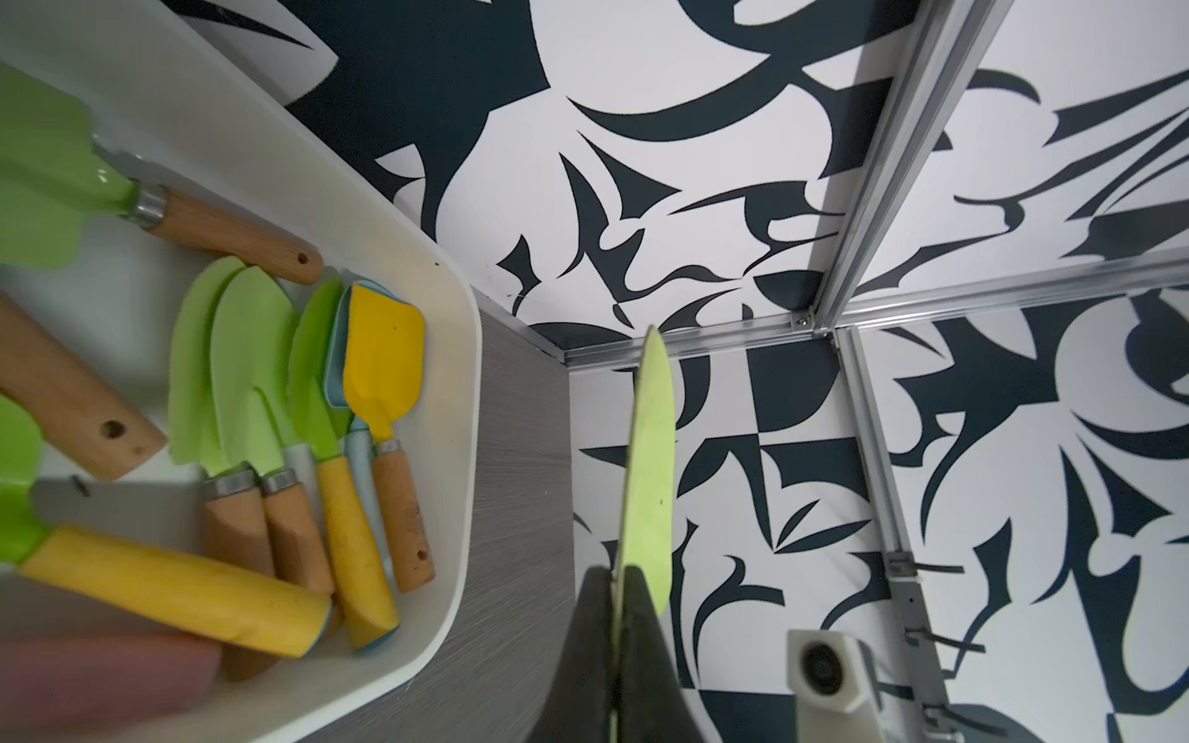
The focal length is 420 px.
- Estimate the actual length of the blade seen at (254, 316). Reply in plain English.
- I'd say 3.8 inches.
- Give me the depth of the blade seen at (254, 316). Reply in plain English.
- Looks like 8.4 inches.
